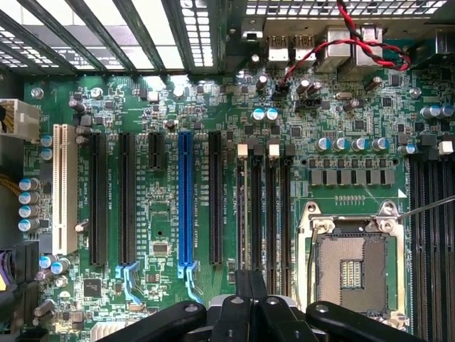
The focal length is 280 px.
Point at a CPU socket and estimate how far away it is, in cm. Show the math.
Pixel: (353, 267)
Opposite edges: (297, 265), (403, 264)
Size in pixels = sqrt((403 - 297)^2 + (265 - 264)^2) = 106 px
Actual size: about 7.7 cm
Distance = focal length * actual size / size in pixels = 280 * 7.7 / 106 = 20.3 cm
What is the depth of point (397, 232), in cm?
19.7
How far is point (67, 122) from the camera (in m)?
0.196
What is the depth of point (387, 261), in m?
0.197
